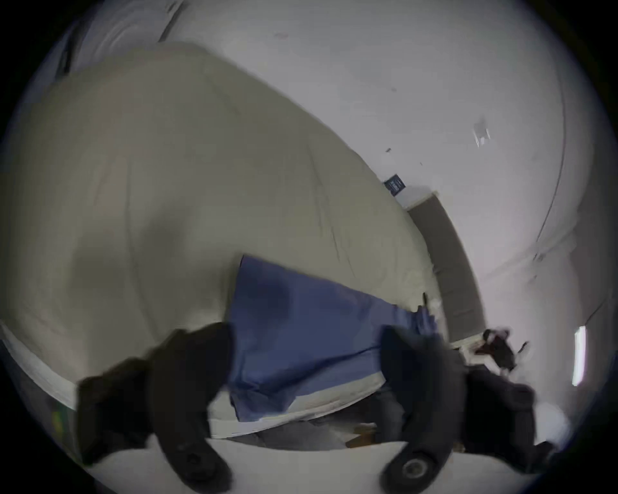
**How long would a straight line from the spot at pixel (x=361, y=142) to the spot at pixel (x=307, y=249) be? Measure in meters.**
Approximately 1.073 m

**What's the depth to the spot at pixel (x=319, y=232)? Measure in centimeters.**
Approximately 32.4 cm

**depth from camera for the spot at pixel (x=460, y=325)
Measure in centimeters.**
Approximately 80.3 cm

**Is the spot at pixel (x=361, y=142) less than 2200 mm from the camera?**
Yes

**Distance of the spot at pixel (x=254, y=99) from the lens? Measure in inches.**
Approximately 15.2 in

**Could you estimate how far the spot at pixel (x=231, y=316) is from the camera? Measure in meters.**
Approximately 0.158 m

